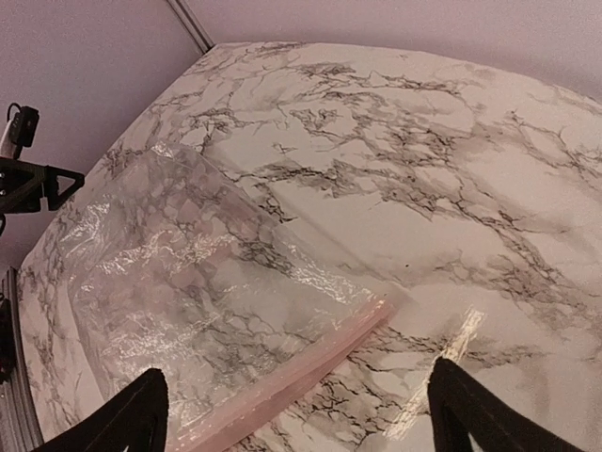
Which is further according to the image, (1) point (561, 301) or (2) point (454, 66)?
(2) point (454, 66)

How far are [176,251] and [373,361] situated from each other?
9.21 inches

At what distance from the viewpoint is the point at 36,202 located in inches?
14.34

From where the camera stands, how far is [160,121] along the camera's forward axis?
54.2cm

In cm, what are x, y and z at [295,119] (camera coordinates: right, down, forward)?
(0.3, -12.5, 37.6)

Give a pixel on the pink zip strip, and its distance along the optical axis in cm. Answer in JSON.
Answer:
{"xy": [301, 367], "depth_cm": 21.9}

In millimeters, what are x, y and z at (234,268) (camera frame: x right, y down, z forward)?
(-53, 41, 292)

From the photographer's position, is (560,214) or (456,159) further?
(456,159)

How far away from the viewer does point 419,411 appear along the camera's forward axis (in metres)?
0.172

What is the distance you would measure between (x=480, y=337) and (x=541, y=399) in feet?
0.203

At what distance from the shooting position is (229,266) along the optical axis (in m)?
0.296

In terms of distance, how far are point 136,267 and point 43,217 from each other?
47.4cm

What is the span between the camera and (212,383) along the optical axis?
0.238 metres

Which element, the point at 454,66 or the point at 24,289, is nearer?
the point at 454,66

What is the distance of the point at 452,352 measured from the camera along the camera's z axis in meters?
0.183

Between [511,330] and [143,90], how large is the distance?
80.0 cm

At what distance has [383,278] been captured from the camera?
231 millimetres

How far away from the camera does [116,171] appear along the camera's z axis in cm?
51.7
